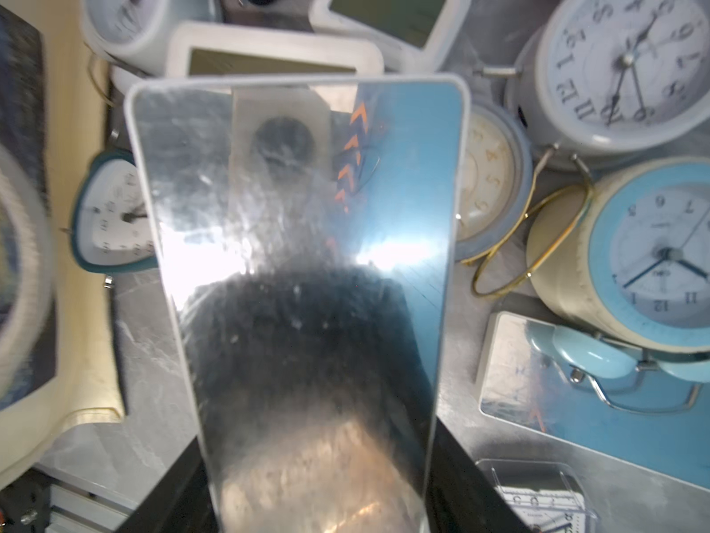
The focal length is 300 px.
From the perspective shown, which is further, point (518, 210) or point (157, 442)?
point (157, 442)

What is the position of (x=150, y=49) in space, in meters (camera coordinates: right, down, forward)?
(-0.133, -0.131, 0.178)

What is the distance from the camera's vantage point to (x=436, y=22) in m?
0.17

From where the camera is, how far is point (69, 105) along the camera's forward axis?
0.20 metres

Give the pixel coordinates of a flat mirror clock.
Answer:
(300,232)

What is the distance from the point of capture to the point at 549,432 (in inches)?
7.45

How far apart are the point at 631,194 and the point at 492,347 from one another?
0.10m

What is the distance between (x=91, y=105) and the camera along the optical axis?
0.22 m

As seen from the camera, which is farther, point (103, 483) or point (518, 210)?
point (103, 483)

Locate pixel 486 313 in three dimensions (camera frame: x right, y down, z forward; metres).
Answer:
(0.088, 0.030, 0.214)

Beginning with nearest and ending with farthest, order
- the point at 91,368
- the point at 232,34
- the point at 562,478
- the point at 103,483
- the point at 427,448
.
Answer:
the point at 427,448
the point at 232,34
the point at 562,478
the point at 91,368
the point at 103,483

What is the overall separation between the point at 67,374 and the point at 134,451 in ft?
0.32

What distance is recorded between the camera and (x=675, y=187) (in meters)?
0.15

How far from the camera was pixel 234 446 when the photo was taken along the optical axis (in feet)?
0.20

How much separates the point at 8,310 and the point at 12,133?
96mm

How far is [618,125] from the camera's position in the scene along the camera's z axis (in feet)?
0.51

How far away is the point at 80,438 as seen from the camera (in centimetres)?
27.5

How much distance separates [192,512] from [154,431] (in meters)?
0.26
